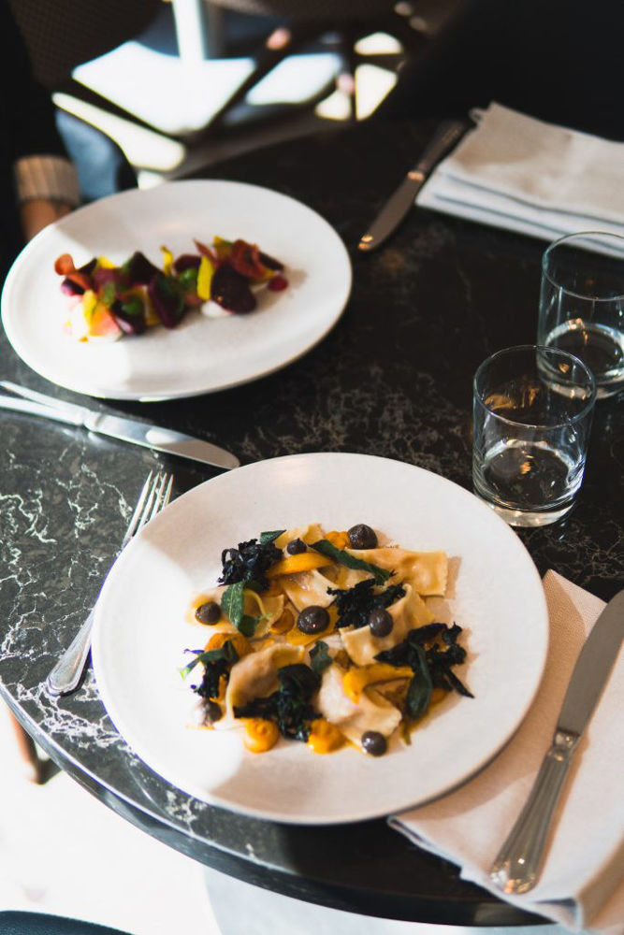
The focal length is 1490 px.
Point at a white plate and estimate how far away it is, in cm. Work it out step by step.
Location: (291, 768)
Edge pixels: (93, 652), (545, 618)
Apparent span = sqrt((545 - 93)**2 + (652 - 618)**2) = 453 px
Real span ~ 25.6 cm
Distance = focal length * real span / apparent span = 1490 * 25.6 / 453 = 84.2 cm
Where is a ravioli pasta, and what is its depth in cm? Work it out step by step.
Location: (323, 641)
Edge pixels: (191, 653), (460, 627)
Apparent span = sqrt((460 - 191)**2 + (653 - 627)**2) = 270 px
Real span ~ 14.9 cm
Distance = focal length * real span / apparent span = 1490 * 14.9 / 270 = 82.2 cm
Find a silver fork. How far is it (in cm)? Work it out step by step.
Location: (81, 640)
Edge pixels: (55, 694), (164, 473)
Apparent span = sqrt((164 - 55)**2 + (694 - 473)**2) = 246 px
Real span ~ 14.4 cm
Distance = focal length * real span / apparent span = 1490 * 14.4 / 246 = 87.2 cm
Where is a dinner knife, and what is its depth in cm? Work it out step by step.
Location: (412, 185)
Edge pixels: (364, 251), (458, 121)
Apparent span = sqrt((458 - 364)**2 + (251 - 121)**2) = 160 px
Real span ~ 13.0 cm
Distance = focal length * real span / apparent span = 1490 * 13.0 / 160 = 121.1 cm
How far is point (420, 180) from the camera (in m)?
1.21
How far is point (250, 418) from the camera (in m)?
1.02
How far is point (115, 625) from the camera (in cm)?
84.8
